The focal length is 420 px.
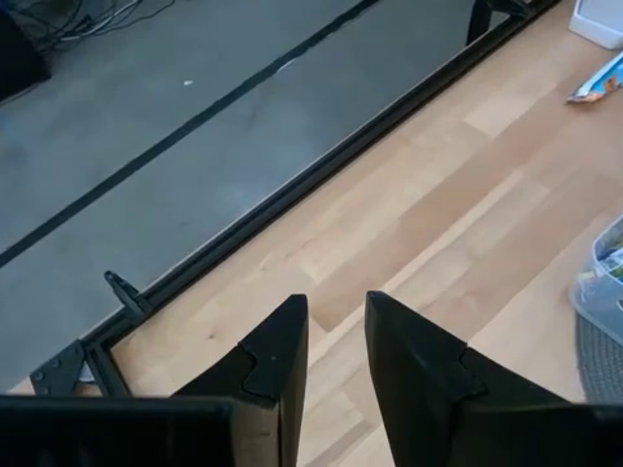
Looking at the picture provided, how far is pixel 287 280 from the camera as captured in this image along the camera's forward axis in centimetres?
46.1

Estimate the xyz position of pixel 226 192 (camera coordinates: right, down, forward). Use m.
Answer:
(-0.348, -0.166, 1.694)

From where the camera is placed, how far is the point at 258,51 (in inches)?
85.71

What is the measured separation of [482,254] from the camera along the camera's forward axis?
0.447m

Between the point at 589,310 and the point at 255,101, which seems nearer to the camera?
the point at 589,310

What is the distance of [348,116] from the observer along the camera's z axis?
182.3 cm

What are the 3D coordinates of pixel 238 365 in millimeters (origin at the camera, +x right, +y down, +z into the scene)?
(-12, 21, 67)

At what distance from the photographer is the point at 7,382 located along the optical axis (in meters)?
1.392

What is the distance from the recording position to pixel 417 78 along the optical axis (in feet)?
6.199

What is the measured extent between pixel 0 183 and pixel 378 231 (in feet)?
7.267

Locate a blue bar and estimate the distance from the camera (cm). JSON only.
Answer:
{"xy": [615, 71], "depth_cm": 52.4}

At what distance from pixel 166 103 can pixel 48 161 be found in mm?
655

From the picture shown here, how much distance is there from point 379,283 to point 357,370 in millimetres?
93

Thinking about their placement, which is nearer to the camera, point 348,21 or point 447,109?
point 447,109

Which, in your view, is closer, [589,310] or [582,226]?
[589,310]

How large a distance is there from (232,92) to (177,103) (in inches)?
11.47

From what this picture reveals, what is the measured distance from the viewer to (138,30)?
8.155 feet

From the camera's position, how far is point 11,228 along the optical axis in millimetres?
1790
